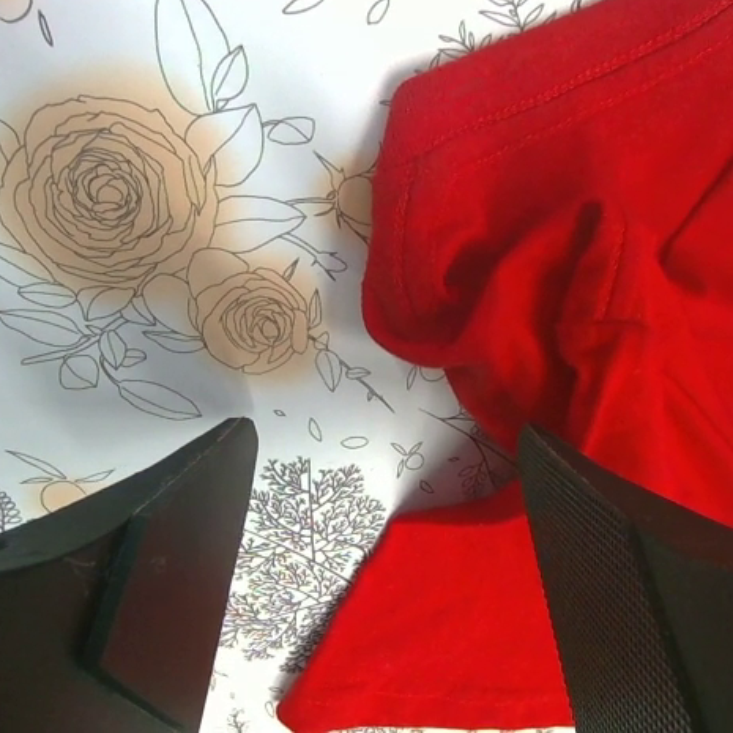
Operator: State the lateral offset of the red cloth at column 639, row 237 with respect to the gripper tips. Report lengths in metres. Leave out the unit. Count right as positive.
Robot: 0.055
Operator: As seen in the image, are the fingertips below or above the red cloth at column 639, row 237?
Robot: below
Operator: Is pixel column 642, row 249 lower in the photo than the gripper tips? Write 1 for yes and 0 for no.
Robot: 0
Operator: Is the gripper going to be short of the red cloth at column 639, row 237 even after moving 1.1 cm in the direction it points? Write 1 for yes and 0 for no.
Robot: 1
